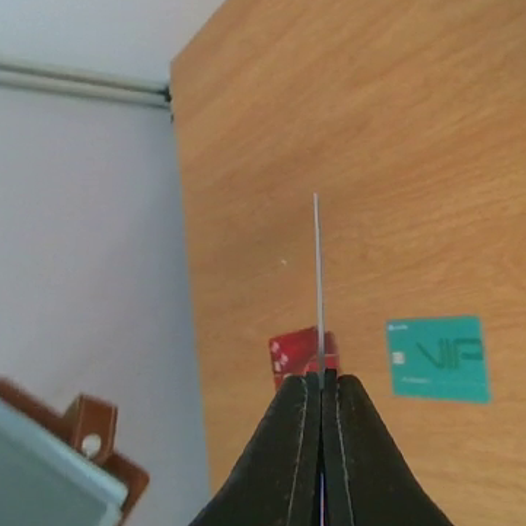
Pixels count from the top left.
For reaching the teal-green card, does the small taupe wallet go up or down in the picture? up
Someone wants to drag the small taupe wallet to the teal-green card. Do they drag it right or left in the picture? right
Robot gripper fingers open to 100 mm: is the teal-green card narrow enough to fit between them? yes
